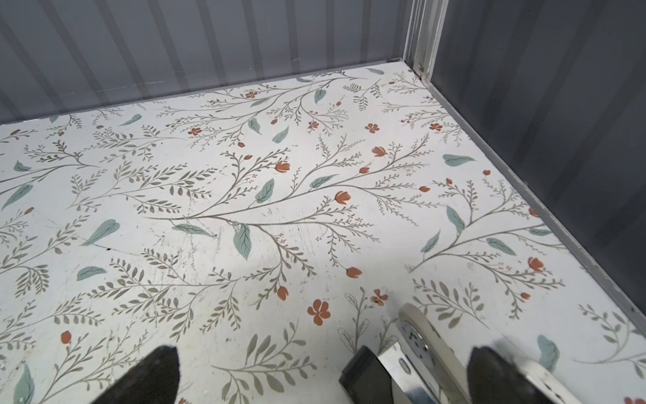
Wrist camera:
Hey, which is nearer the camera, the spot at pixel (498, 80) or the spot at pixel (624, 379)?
the spot at pixel (624, 379)

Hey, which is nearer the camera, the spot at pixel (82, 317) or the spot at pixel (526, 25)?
the spot at pixel (82, 317)

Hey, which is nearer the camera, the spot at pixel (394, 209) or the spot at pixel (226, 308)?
the spot at pixel (226, 308)

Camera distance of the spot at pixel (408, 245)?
251 mm

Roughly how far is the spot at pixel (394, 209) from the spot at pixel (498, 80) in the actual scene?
212 mm

